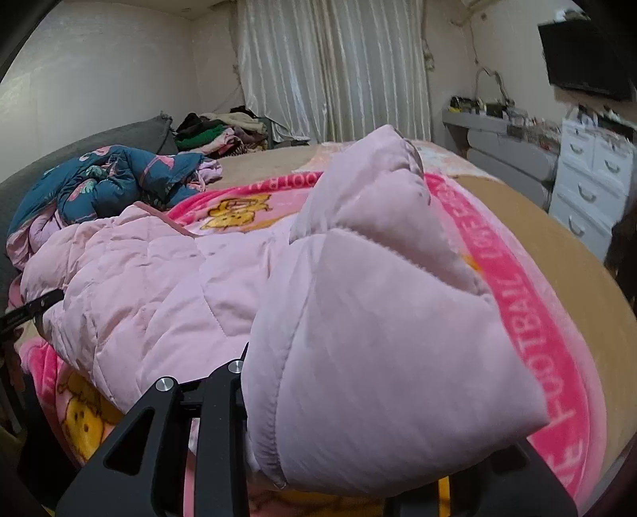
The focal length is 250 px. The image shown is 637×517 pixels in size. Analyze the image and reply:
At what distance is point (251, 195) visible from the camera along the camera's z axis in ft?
2.424

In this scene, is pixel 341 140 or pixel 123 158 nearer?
pixel 123 158

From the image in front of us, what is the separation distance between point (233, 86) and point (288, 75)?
0.703 meters

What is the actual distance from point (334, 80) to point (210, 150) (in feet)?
4.992

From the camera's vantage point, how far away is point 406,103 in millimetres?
2203

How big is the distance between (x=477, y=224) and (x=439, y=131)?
266.9 cm

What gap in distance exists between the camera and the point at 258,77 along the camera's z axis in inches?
85.64

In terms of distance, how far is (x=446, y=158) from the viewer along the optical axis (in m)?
0.943

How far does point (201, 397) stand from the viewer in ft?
0.218

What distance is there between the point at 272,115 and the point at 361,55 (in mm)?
1265

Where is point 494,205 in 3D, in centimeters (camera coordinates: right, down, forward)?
(45.1, -14.2, 49.0)

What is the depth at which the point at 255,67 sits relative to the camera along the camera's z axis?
209.4 centimetres

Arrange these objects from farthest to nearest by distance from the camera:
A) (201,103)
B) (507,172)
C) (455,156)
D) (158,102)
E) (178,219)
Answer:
1. (201,103)
2. (158,102)
3. (507,172)
4. (455,156)
5. (178,219)

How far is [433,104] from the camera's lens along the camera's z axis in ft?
7.120

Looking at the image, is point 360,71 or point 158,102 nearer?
point 158,102

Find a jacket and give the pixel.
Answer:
(378, 338)

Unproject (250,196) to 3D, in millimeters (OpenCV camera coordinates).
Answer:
(-210, -204, 735)

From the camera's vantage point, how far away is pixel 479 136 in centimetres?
155.7
